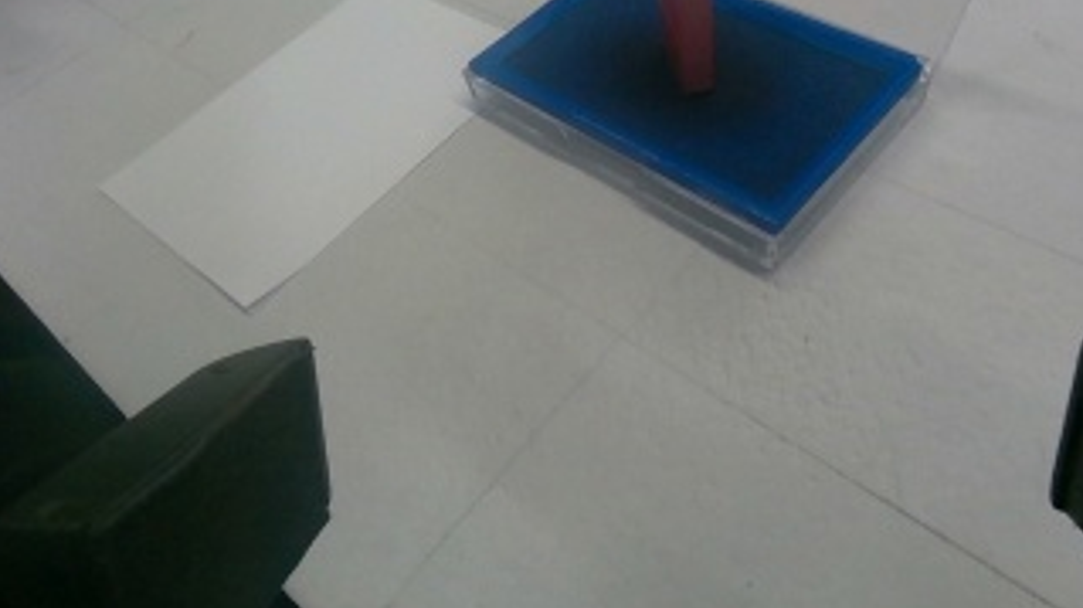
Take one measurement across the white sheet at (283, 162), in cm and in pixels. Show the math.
Actual size ≈ 14.7 cm
Edge pixels: (175, 246), (475, 17)
Size in the image = √((475 − 175)² + (246 − 17)²) = 377 px
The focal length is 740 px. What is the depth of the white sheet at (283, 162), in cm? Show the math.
Distance = focal length × actual size ÷ size in the image = 740 × 14.7 ÷ 377 = 28.9 cm
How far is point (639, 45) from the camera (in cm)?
25.9
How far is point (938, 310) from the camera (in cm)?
20.5
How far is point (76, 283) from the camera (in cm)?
25.8
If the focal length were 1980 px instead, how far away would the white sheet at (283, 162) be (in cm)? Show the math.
Distance = focal length × actual size ÷ size in the image = 1980 × 14.7 ÷ 377 = 77.2 cm
